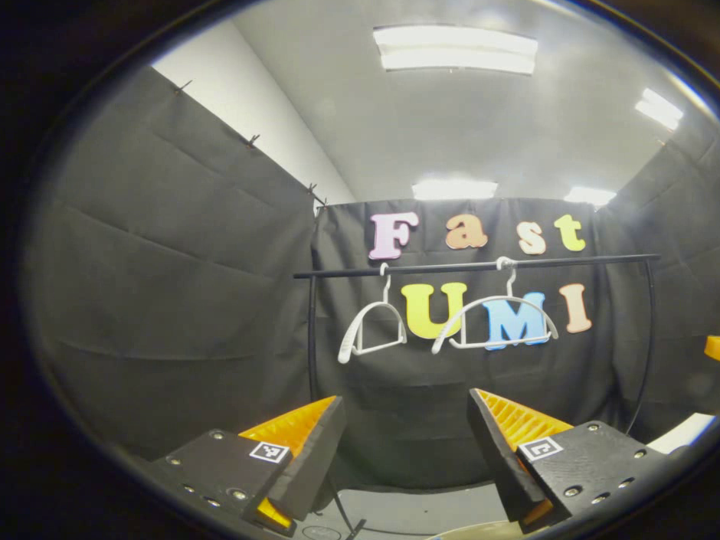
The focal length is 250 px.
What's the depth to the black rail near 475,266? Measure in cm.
Roughly 48.0 cm from the viewpoint.

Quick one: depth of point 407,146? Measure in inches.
The depth is 99.7 in.

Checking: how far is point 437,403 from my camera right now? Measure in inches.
Looks like 34.9 in.

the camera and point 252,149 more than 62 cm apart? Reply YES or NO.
YES

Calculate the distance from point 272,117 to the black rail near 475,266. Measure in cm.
Just about 212.8 cm.

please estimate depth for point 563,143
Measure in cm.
About 166.9 cm.

